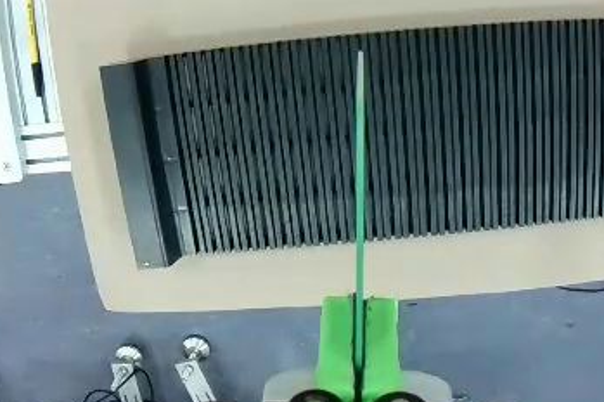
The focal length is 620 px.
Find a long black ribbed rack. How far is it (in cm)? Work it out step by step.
Pixel: (521, 141)
Endpoints: (388, 32), (407, 235)
Apparent span = sqrt((407 - 388)^2 + (235 - 32)^2) = 204 px
Physical span ≈ 17.5 cm
Depth = focal length * physical span / apparent span = 620 * 17.5 / 204 = 53.2 cm
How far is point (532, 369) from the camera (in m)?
1.64
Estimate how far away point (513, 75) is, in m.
0.50
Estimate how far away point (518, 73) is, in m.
0.49
